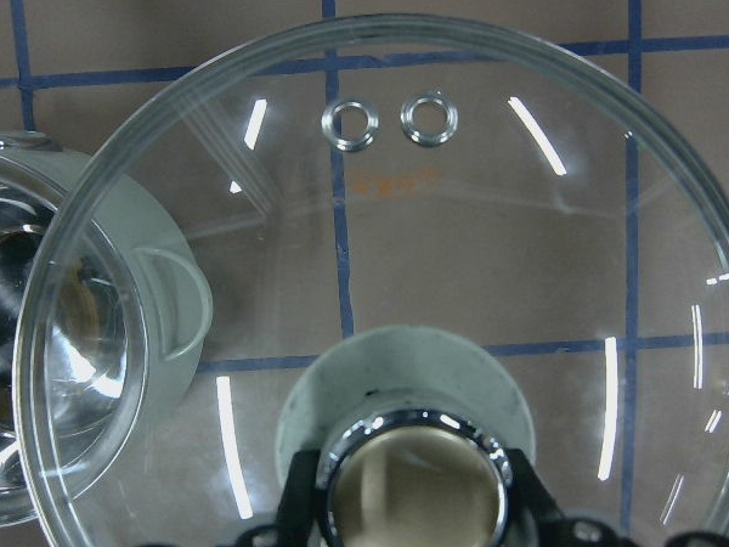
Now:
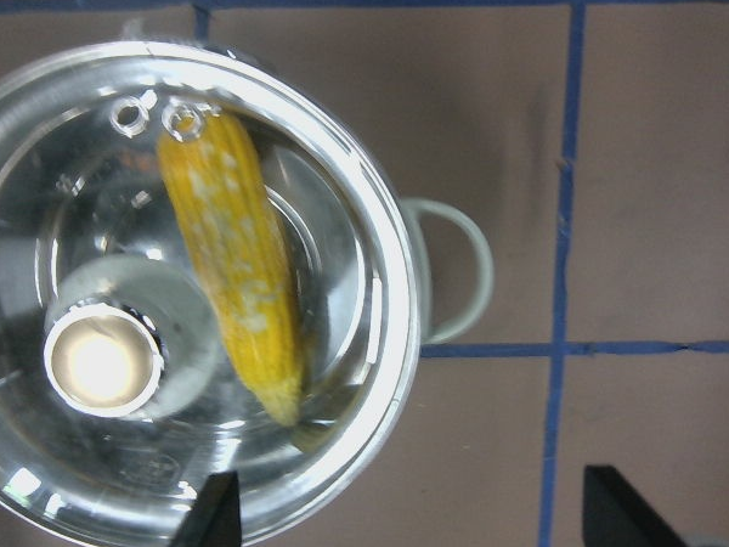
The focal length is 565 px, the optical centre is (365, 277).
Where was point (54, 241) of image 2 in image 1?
out of view
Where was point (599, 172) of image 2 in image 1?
[366, 207]
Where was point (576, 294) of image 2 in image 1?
[359, 311]
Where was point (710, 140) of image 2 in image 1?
[458, 176]
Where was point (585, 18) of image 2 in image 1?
[338, 81]
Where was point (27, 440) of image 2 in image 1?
out of view
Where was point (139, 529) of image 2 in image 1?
out of view
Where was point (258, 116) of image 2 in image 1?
[14, 187]
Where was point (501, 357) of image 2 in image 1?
[301, 368]
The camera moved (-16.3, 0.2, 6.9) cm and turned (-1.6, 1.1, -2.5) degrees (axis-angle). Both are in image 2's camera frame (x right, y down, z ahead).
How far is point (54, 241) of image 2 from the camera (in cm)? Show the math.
Match in image 1: out of view, so can't triangulate
Depth by eye ≈ 32.9 cm
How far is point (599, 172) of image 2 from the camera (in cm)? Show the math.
Match in image 1: (366, 207)
Lens distortion: small
Corrected for the turn = (366, 207) rotated by (1.6, -1.1, 2.5) degrees = (359, 191)
Parallax in x = 359 - 599 = -240 px
Pixels from centre = 359 - 365 = -6 px
Depth = (focal length × move right - pixels from centre × move ahead) / parallax = (565 × (-16.3) - (-6) × 6.9) / (-240) = (-9209.5 - (-41.4)) / (-240) = -9168.1 / (-240) = 38.2 cm
